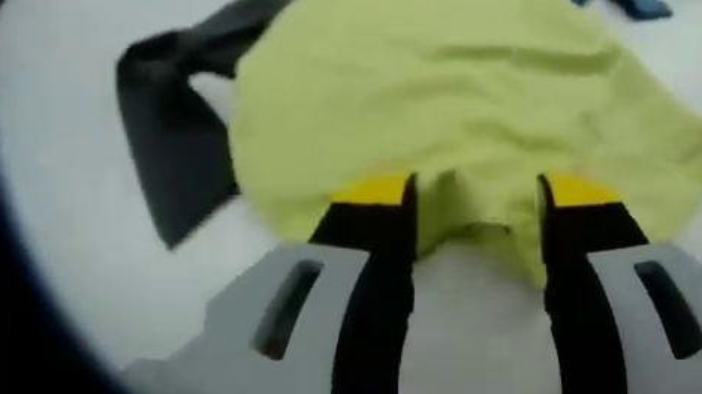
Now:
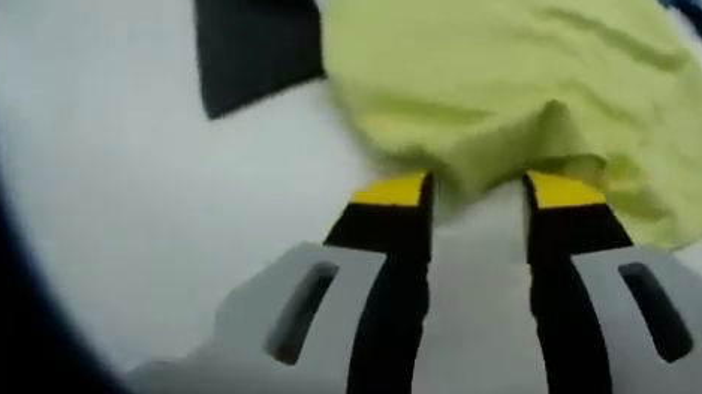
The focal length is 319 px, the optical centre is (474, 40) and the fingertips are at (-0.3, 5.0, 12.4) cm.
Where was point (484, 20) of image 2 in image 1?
[380, 85]
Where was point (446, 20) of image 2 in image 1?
[342, 98]
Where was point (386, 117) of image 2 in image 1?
[307, 216]
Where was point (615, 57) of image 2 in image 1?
[532, 78]
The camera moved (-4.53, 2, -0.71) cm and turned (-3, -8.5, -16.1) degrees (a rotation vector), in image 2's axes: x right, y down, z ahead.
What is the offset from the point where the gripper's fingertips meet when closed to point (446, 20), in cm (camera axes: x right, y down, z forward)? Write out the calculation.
In image 1: (342, 98)
Lens distortion: too large to triangulate
Estimated depth ≈ 21.4 cm
Right of the camera = (x − centre x) × depth ÷ focal length = (446 − 474) × 21.4 ÷ 319 = -1.9 cm
Down from the camera = (y − centre y) × depth ÷ focal length = (20 − 40) × 21.4 ÷ 319 = -1.3 cm
From the fingertips = (right, down, depth) − fingertips = (-1.9, -1.3, 21.4) − (-0.3, 5.0, 12.4) = (-1.6, -6.3, 9.0) cm
Between the fingers? no
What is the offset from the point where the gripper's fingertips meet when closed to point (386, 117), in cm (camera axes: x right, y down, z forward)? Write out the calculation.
In image 1: (307, 216)
Lens distortion: too large to triangulate
Estimated depth ≈ 15.4 cm
Right of the camera ≈ -4.4 cm
Down from the camera ≈ 3.9 cm
From the fingertips = (right, down, depth) − fingertips = (-4.4, 3.9, 15.4) − (-0.3, 5.0, 12.4) = (-4.1, -1.1, 3.0) cm
Between the fingers? no
